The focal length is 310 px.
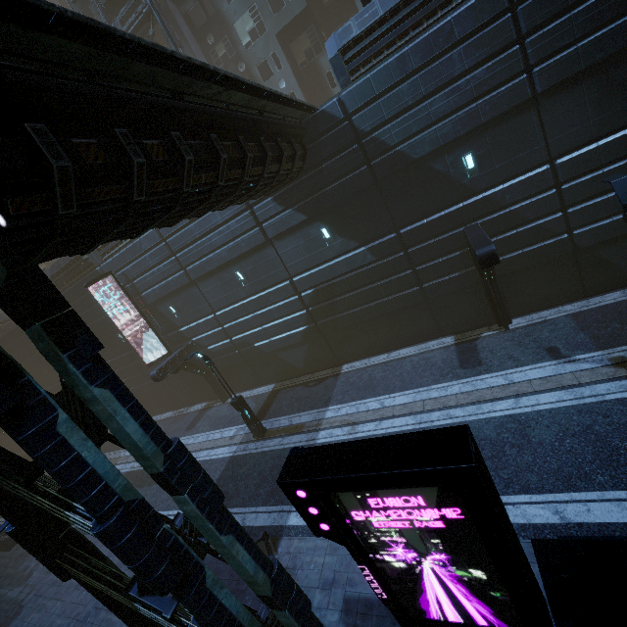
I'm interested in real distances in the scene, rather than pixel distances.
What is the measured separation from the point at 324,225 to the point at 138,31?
81.1 ft

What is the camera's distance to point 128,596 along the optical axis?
4.84m

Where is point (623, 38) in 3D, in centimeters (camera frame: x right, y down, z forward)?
(957, -848, 968)

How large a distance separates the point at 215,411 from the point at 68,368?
19.1m

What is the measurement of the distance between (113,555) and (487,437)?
53.0ft

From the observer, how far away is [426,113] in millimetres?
11930

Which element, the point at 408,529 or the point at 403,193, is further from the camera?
the point at 403,193

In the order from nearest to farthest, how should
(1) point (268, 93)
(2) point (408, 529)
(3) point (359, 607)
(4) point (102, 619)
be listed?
(2) point (408, 529) < (3) point (359, 607) < (1) point (268, 93) < (4) point (102, 619)

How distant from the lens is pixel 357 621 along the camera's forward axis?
7.41 metres

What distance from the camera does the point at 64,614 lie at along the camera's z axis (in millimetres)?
12062

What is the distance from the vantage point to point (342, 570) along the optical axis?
856 cm

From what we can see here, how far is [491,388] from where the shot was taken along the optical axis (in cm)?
1156

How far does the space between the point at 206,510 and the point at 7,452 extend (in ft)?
8.89

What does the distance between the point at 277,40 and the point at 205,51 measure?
6.44m

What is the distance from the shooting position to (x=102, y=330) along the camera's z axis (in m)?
23.8

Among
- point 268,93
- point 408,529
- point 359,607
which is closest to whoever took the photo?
point 408,529

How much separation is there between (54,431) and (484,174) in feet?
48.8

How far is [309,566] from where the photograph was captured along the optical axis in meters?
9.09

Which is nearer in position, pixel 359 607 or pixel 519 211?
pixel 359 607

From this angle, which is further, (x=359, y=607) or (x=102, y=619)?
(x=102, y=619)

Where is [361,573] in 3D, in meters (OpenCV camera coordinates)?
(1.25, 6.86, 8.27)

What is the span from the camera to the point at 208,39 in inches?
999

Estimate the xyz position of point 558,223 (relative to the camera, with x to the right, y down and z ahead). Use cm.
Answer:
(963, -352, 1230)
